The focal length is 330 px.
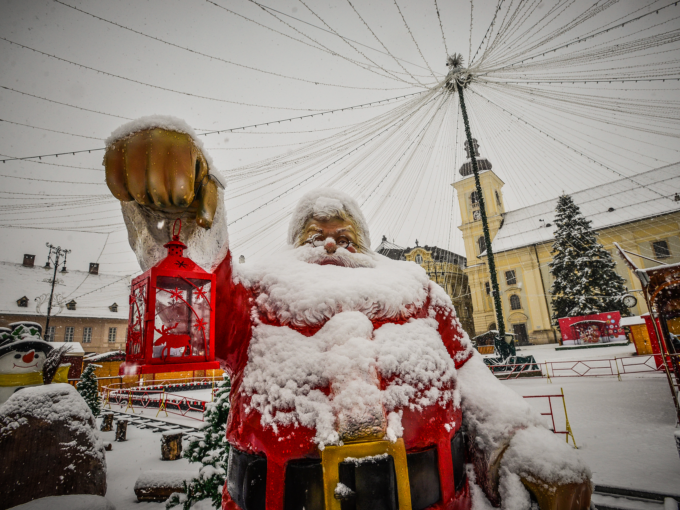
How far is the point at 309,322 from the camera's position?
1373mm

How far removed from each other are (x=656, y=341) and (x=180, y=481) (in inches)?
589

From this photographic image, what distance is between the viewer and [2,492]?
2.48 metres

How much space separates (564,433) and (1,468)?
23.3ft

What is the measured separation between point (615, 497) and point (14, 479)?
6.05m

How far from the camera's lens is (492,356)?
14.4 m

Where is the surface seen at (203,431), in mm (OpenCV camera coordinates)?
(-1460, 1903, 3575)

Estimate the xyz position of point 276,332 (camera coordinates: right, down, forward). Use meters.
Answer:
(-0.26, 0.33, 1.37)

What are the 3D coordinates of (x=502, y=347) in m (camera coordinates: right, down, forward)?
(5.69, 3.24, 11.08)

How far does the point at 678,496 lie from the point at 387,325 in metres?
4.80

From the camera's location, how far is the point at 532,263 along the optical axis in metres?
28.4

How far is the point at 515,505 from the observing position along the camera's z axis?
4.00 feet

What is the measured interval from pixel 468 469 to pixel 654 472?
4883 mm

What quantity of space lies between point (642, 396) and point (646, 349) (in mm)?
8308

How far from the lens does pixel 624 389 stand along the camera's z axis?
27.7ft

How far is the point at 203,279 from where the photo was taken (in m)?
1.25

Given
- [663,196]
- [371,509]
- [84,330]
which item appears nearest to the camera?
[371,509]

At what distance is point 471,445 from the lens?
1467 millimetres

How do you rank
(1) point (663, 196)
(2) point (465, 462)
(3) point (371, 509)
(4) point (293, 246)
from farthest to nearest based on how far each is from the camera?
(1) point (663, 196) > (4) point (293, 246) > (2) point (465, 462) > (3) point (371, 509)

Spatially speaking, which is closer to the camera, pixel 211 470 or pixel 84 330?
pixel 211 470

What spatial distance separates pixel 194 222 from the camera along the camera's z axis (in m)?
1.29

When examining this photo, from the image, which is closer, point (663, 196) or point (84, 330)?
point (663, 196)

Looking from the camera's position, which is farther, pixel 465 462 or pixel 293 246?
pixel 293 246
